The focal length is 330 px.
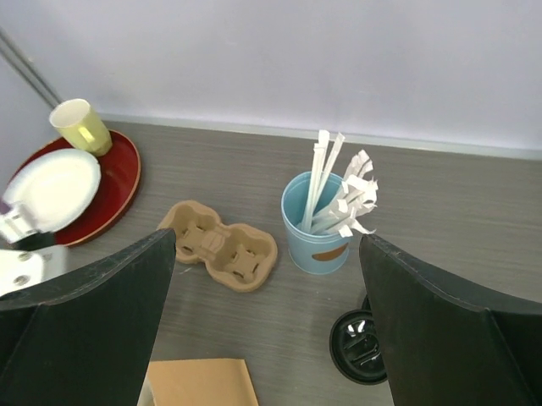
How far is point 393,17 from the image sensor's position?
0.49m

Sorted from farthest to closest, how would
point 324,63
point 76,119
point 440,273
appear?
point 76,119 → point 324,63 → point 440,273

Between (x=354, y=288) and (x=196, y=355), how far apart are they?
274 millimetres

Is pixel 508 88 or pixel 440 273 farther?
pixel 508 88

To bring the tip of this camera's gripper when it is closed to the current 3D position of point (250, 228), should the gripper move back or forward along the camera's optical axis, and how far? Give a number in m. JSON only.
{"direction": "forward", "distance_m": 0.410}

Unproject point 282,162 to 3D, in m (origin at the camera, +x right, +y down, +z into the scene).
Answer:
(0.021, -0.083, 0.691)

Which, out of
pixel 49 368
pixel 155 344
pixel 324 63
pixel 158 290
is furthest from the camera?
pixel 324 63

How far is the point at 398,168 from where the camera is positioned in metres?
0.65

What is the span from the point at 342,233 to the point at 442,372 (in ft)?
0.96

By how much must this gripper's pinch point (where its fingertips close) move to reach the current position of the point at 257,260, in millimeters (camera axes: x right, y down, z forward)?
(-22, 82, 422)

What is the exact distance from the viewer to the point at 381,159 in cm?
66.8

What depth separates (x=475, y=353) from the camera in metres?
0.07

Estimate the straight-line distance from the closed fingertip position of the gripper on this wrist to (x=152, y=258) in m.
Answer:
0.05

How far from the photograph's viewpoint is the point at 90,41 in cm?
66.5

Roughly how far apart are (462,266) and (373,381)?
0.27m

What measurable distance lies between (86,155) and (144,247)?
2.270ft

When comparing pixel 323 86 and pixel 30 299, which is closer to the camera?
pixel 30 299

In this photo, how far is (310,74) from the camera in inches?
24.19

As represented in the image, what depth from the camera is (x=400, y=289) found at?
104 millimetres

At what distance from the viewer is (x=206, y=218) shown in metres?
0.59

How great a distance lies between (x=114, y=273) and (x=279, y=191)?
56.6cm

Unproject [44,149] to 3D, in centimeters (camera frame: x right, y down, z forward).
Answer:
(-51.9, -12.2, 74.7)

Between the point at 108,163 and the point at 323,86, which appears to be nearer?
the point at 323,86

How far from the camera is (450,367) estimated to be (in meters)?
0.07

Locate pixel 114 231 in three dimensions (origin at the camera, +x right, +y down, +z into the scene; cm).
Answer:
(-31.2, 5.7, 65.4)

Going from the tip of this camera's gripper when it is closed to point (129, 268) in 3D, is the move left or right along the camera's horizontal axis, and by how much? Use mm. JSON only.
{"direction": "left", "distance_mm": 42}

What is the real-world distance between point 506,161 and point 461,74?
0.21 m
